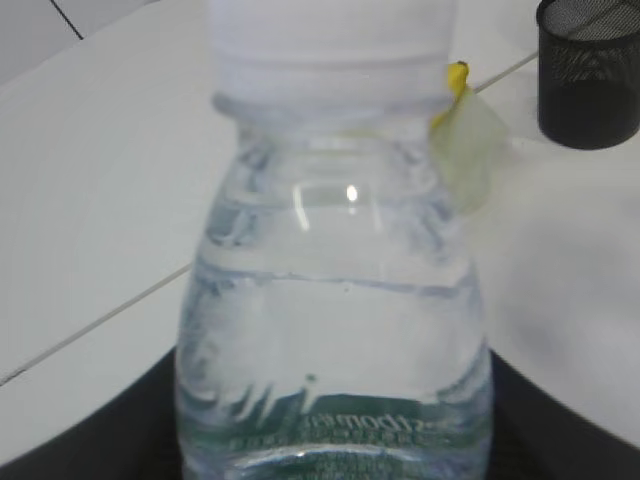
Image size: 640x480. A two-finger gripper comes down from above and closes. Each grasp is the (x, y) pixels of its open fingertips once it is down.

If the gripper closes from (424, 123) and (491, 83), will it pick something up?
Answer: Yes

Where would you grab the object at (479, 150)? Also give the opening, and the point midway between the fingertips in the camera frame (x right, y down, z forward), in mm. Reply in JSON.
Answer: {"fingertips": [[437, 105], [489, 104]], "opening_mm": 42, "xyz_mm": [118, -98, 409]}

